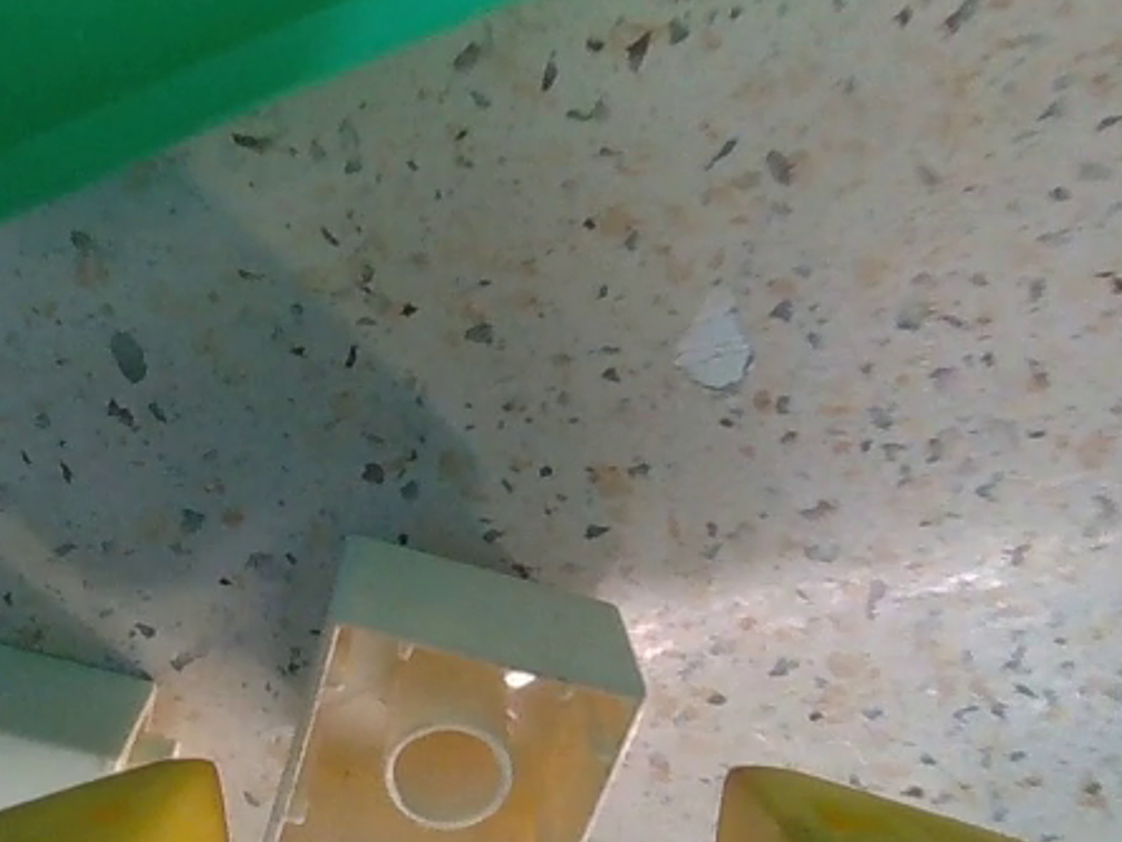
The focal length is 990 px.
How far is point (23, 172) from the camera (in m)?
0.070
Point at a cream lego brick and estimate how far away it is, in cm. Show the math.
Pixel: (475, 704)
Edges: (311, 701), (605, 782)
Apparent size = √((605 - 311)² + (782 - 701)²) = 305 px
Physical size ≈ 3.0 cm
Distance from the camera = focal length · physical size / apparent size = 990 · 3.0 / 305 = 9.7 cm
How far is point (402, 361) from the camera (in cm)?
10.7
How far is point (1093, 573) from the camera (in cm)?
11.5
